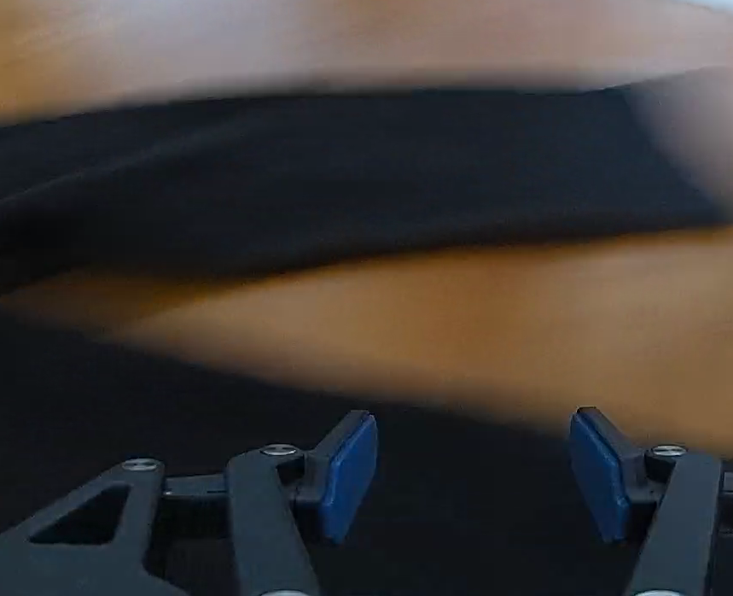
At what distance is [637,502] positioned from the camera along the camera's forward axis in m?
0.086

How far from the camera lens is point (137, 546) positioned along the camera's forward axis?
2.80 inches

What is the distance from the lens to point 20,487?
18.8 cm

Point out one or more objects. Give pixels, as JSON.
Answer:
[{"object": "black garment", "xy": [157, 201]}]

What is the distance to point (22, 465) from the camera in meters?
0.193

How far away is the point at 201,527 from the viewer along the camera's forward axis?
0.296ft
